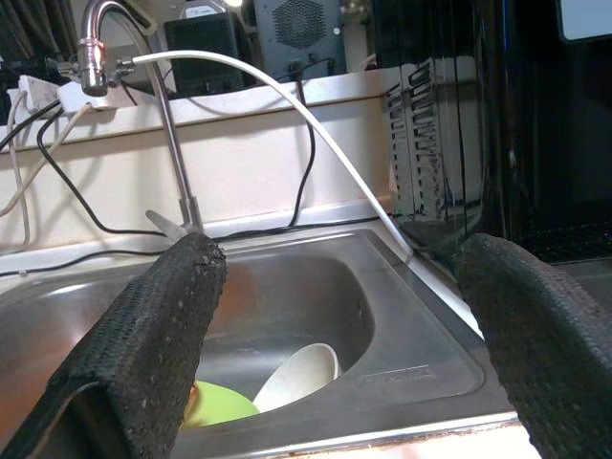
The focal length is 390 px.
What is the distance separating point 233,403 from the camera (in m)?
0.465

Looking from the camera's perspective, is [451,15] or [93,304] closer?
[451,15]

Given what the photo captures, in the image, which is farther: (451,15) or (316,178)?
(316,178)

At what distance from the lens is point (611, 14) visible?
0.810 ft

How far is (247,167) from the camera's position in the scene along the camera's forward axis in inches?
23.97

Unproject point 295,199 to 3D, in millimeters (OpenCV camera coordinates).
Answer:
(-20, -55, 625)

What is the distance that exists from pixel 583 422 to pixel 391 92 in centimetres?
42.4

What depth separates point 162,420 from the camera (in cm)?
6.8

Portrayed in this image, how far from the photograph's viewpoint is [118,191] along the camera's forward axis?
61.8 centimetres

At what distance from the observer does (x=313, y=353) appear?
0.457 m

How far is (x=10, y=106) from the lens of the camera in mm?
613

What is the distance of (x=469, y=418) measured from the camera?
0.636 feet

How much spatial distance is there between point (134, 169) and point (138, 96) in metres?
0.113

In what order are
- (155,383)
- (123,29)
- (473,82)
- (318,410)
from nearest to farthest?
(155,383)
(318,410)
(473,82)
(123,29)

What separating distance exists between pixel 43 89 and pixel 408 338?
0.637 m

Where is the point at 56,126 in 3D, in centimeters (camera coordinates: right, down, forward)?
(-36.9, -15.8, 56.0)

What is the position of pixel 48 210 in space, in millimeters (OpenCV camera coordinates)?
(-424, -38, 624)

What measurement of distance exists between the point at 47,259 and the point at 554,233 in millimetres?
707

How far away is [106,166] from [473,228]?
55.7 centimetres

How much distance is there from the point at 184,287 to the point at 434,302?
0.287 metres

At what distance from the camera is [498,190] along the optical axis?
0.846ft

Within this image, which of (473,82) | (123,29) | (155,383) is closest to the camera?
(155,383)

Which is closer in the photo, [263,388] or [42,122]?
[263,388]
